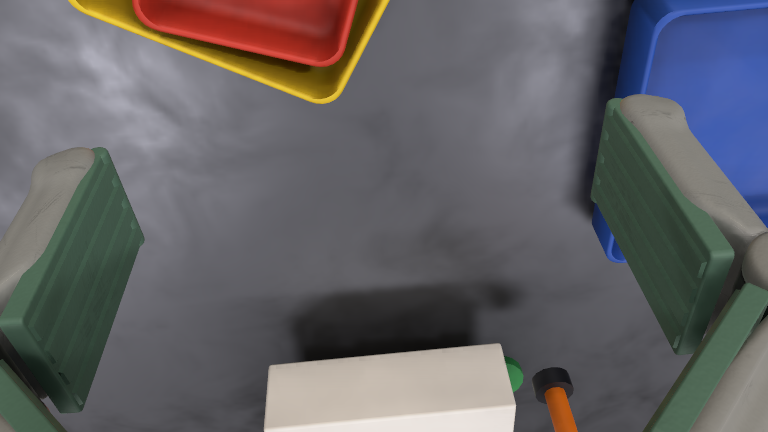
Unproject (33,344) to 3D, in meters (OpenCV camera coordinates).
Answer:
(-0.052, 0.019, 0.098)

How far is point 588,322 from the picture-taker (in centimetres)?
42.6

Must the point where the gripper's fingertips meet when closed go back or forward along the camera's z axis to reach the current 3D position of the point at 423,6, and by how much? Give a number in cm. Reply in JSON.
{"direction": "forward", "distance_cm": 14.5}

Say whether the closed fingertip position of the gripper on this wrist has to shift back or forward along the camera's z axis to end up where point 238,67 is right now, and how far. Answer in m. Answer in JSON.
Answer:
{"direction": "forward", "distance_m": 0.128}

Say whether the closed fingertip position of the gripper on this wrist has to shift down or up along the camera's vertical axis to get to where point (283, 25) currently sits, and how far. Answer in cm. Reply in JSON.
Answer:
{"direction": "up", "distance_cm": 6.9}

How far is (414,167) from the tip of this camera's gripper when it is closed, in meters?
0.201

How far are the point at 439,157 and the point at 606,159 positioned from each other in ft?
0.671

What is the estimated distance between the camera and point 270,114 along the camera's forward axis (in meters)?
0.310

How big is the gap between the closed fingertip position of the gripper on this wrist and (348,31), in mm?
134

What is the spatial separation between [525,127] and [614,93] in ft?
0.145

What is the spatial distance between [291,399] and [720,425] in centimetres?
32.4

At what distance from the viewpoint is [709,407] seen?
0.077 m

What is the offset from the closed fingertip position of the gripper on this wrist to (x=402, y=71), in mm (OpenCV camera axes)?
(13, -56, 164)

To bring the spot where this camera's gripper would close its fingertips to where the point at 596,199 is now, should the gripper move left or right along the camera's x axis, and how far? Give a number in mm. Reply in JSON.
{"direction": "right", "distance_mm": 49}

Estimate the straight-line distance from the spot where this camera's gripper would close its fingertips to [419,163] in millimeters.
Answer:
200

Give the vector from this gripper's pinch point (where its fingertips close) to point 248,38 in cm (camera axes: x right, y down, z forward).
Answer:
(-4.9, -6.0, 12.3)

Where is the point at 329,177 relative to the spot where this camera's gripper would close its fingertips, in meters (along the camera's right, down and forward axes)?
(-0.023, -0.010, 0.200)

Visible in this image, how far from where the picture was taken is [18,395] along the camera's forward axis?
0.085m

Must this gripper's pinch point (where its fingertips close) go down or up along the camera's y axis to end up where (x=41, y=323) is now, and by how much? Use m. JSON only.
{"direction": "down", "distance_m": 0.026}

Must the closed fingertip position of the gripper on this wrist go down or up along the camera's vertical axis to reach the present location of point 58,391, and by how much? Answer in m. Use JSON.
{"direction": "down", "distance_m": 0.038}
